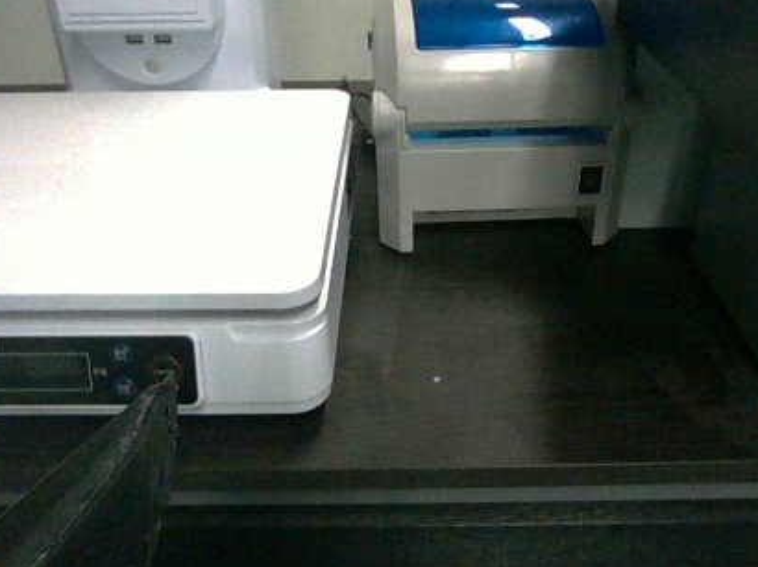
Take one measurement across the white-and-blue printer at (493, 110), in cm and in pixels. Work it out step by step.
Actual span: about 17.8 cm
Edges: (370, 114), (640, 106)
Span in the image = sqrt((640 - 370)^2 + (114 - 106)^2) = 270 px
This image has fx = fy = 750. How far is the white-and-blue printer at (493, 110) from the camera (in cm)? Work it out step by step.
Distance from the camera = focal length * actual span / span in the image = 750 * 17.8 / 270 = 49.4 cm
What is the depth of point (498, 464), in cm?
37.1
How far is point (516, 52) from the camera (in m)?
0.48
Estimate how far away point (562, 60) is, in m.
0.48
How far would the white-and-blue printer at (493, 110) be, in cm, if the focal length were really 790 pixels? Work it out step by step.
Distance from the camera = focal length * actual span / span in the image = 790 * 17.8 / 270 = 52.1 cm
